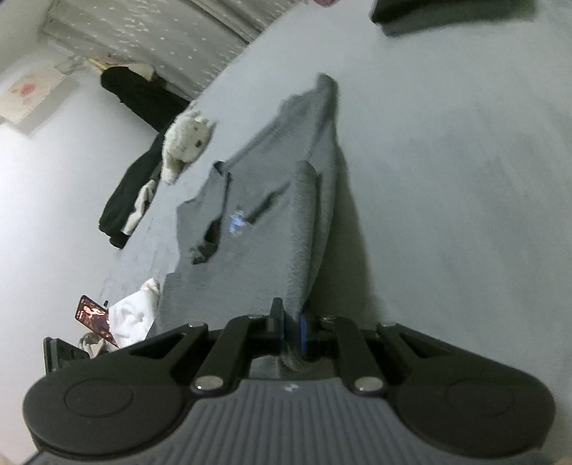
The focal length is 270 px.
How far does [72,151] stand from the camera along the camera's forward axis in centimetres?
159.4

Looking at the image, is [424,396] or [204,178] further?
[204,178]

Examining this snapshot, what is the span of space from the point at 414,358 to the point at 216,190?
0.418m

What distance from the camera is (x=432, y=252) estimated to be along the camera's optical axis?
6.17 inches

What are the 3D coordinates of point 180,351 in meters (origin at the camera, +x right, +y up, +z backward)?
(-0.031, -0.034, -0.069)

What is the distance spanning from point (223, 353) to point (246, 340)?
0.012m

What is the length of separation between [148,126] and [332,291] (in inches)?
103.31

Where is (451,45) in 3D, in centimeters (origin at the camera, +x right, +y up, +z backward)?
(18.4, 21.2, -20.9)

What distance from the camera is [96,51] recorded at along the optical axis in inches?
67.36

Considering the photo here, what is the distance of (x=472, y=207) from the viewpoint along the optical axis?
0.146 m

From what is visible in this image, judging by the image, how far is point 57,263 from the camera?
132.5cm

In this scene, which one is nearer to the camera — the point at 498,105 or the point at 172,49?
the point at 498,105

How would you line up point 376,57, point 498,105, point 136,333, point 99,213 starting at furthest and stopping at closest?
1. point 99,213
2. point 136,333
3. point 376,57
4. point 498,105

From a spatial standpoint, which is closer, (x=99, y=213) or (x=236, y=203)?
(x=236, y=203)

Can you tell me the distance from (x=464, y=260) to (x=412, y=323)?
0.051m

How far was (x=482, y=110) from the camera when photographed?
0.160m

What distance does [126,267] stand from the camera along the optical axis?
0.826 metres

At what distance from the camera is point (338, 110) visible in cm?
30.8

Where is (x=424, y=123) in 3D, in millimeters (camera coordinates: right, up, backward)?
(121, 97, -203)

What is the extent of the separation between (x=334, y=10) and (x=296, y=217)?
0.717 meters

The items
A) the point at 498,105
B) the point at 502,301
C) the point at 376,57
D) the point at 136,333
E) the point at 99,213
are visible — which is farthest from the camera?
the point at 99,213

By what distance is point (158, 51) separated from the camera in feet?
6.174

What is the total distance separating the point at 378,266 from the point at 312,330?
10.6 cm
